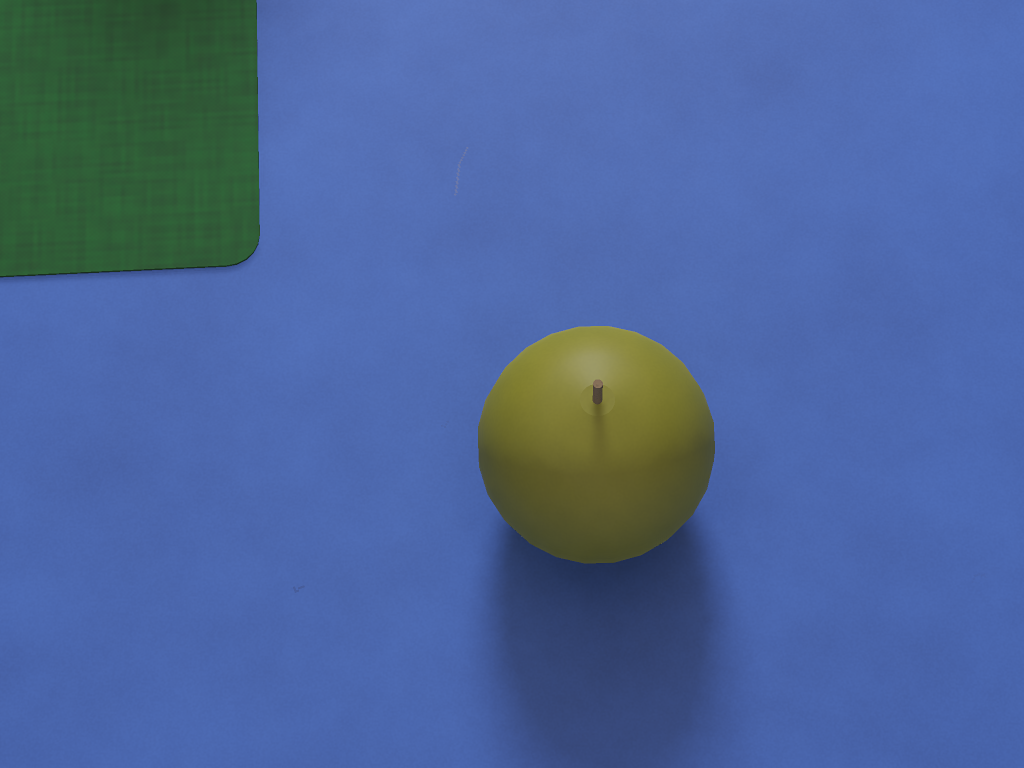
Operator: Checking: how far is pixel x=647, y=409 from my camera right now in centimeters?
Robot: Looks like 78.4 cm.
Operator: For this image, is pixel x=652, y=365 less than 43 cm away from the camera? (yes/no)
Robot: no
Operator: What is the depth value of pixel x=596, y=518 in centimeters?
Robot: 78.5 cm or so.
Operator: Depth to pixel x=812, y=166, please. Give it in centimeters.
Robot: I'd say 87.7 cm.
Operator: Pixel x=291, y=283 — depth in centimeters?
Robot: Estimated at 86.4 cm.
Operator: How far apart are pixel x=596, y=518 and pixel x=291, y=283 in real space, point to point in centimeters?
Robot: Somewhere around 13.1 cm.
